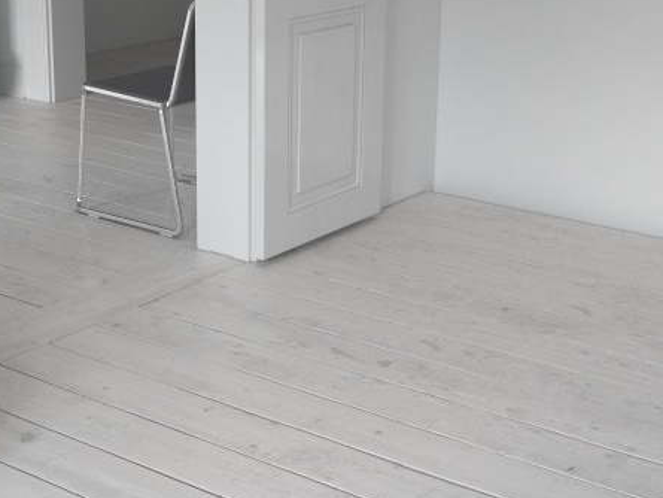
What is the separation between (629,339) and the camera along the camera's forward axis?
12.0 ft

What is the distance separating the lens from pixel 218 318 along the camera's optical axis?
3764 millimetres

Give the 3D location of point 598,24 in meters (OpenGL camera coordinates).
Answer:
(0.92, 0.78, -4.53)

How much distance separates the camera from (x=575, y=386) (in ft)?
11.0

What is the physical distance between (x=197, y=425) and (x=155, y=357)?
0.43 m

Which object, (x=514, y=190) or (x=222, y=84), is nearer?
(x=222, y=84)

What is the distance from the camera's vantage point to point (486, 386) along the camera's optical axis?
335 centimetres

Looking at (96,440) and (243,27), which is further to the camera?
(243,27)

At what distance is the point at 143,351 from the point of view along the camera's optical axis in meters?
3.53

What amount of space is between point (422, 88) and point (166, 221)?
1.07 m

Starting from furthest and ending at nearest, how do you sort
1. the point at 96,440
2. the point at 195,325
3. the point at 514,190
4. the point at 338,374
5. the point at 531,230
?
the point at 514,190, the point at 531,230, the point at 195,325, the point at 338,374, the point at 96,440

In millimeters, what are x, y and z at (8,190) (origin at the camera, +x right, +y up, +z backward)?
(-1209, 221, -4944)

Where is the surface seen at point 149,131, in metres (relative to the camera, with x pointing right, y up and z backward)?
(-0.81, 0.52, -5.86)

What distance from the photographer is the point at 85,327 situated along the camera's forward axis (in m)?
3.68

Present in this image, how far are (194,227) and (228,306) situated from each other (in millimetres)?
765

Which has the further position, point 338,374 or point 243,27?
point 243,27

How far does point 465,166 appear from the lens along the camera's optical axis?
16.4ft

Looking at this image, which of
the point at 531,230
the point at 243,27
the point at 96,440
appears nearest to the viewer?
the point at 96,440

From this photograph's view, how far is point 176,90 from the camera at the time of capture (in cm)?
435

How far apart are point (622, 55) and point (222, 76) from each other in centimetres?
141

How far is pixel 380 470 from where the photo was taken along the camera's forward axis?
9.63ft

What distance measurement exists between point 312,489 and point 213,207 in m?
1.58

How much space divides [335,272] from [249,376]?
832mm
